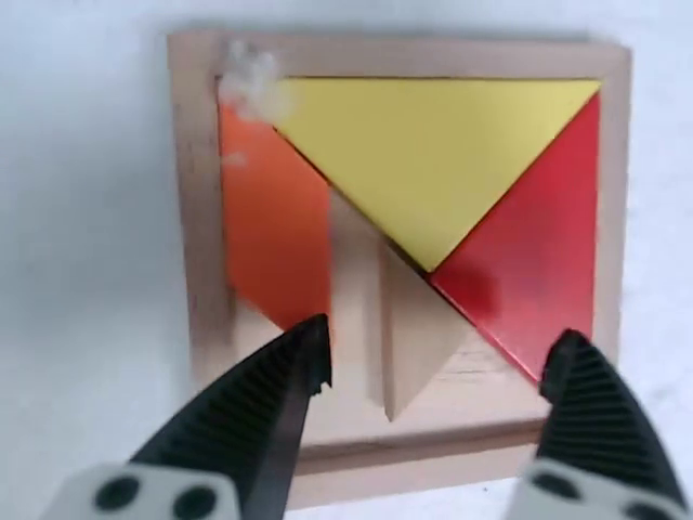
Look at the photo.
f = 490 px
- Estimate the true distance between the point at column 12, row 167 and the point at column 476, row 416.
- It comes to 134 mm.
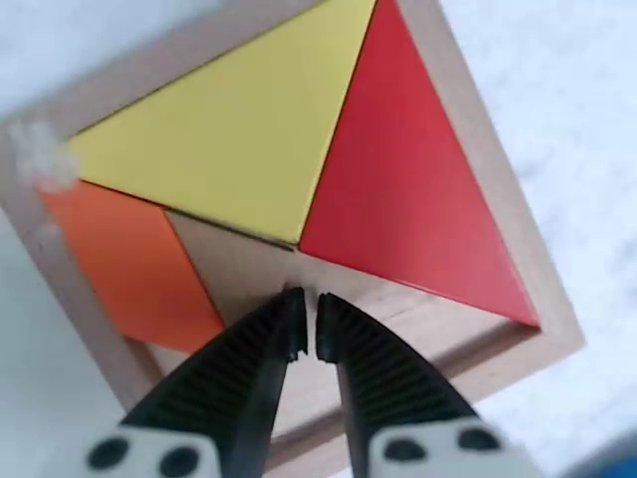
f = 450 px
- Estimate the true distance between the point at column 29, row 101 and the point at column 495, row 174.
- It comes to 118 mm.
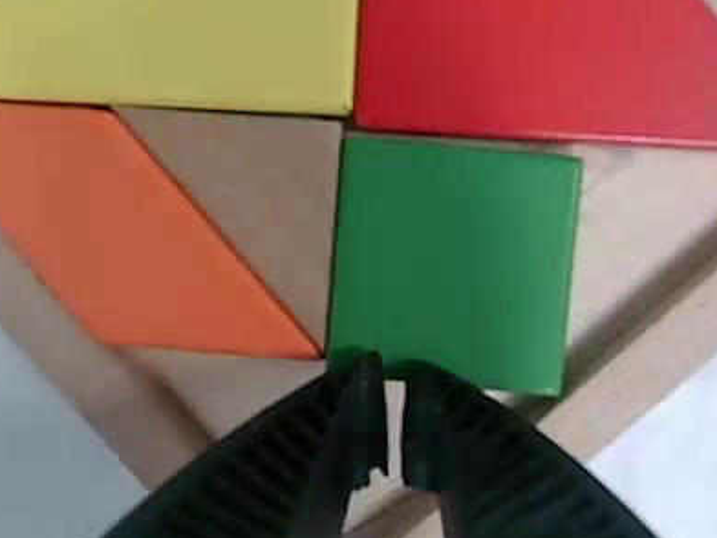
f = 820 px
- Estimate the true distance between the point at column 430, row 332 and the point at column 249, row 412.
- It comes to 33 mm.
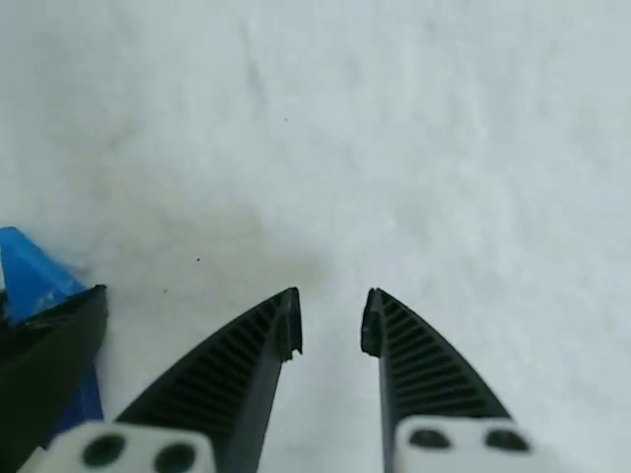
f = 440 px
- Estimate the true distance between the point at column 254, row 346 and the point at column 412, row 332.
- It comes to 38 mm.
